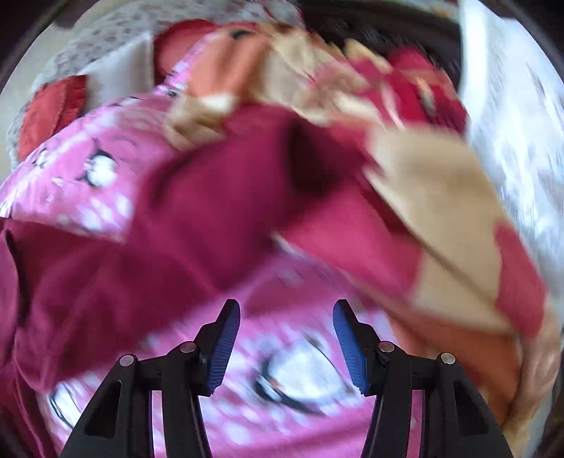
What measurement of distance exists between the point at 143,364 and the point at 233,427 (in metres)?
0.075

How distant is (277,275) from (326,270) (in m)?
0.032

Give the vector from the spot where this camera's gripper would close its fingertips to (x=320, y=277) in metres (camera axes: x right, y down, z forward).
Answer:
(0.023, -0.019, 0.009)

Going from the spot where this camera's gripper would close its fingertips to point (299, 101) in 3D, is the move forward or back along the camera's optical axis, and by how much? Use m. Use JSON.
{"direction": "forward", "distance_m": 0.081}

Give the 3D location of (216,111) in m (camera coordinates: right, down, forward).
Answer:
(-0.068, -0.142, 0.182)

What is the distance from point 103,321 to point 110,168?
116mm

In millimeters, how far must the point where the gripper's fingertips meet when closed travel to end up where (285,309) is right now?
2

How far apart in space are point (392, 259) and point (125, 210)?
0.174m

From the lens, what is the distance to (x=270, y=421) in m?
0.101

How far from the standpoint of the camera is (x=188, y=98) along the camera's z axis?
0.184 m

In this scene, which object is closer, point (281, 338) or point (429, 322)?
point (429, 322)

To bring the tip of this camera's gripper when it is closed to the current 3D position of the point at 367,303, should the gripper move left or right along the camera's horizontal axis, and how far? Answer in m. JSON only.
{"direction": "right", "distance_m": 0.053}

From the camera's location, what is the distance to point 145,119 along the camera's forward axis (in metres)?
0.149

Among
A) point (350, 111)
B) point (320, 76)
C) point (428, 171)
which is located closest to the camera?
point (428, 171)

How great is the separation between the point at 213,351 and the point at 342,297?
88mm

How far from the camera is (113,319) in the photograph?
10.8 centimetres

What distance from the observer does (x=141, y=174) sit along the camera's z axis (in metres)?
0.129

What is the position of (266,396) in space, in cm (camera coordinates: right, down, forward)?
(-1.0, 8.8, 11.0)

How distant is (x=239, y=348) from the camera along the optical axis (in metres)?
0.122

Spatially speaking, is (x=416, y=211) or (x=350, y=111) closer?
(x=416, y=211)

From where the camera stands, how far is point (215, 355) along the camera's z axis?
0.239 feet

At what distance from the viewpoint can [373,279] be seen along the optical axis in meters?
0.106

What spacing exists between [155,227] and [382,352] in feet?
0.459

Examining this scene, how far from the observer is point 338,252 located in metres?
0.112

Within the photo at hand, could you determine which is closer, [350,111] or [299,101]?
[350,111]

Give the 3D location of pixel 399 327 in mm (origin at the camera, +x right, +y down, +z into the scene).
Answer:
(69, 46, 110)

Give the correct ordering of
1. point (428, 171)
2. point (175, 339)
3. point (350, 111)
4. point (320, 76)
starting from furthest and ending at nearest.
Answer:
point (320, 76) → point (350, 111) → point (175, 339) → point (428, 171)
